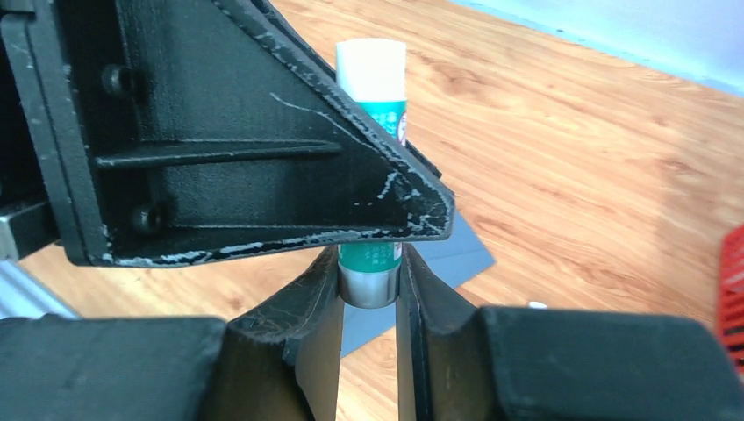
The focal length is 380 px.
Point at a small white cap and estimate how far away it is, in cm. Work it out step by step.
Location: (370, 57)
Endpoints: (336, 69), (404, 69)
Size in pixels = 404 − 336 = 68 px
Actual size ≈ 1.7 cm
Distance = focal length × actual size / size in pixels = 380 × 1.7 / 68 = 9.5 cm
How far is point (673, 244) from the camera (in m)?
0.447
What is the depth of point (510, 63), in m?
0.578
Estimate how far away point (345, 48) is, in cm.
9.1
